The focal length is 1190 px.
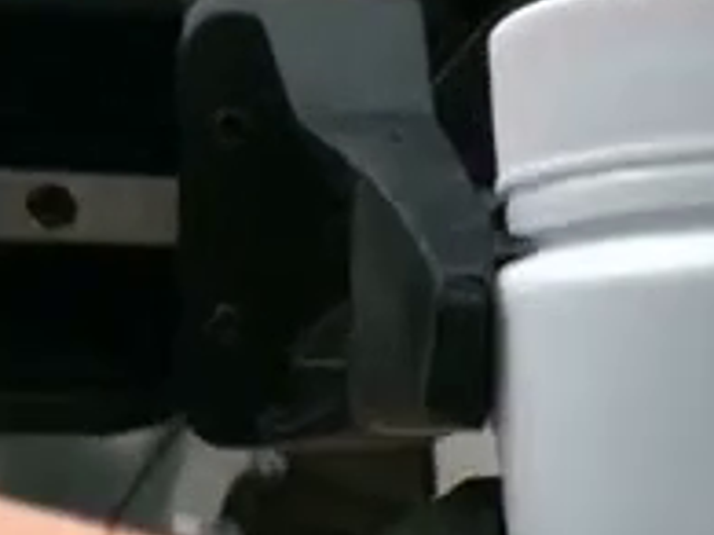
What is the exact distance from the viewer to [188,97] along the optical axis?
0.159m

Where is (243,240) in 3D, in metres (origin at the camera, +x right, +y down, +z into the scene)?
(-0.013, -0.003, 0.157)

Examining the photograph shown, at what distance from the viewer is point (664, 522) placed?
83 millimetres

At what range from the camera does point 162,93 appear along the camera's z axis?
174 millimetres

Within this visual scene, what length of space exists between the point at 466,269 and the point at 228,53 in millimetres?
69

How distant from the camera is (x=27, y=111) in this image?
17.5cm

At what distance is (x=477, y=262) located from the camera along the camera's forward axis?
0.101 metres

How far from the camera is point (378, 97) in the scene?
0.501 ft

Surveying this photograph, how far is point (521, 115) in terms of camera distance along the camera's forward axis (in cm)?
9.4

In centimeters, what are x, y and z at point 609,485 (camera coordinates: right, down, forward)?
(1.8, 1.6, 8.5)

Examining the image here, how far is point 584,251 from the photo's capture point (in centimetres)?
8.8

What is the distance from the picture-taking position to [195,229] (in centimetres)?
16.0

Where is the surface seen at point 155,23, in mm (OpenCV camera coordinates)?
(-25, -32, 174)
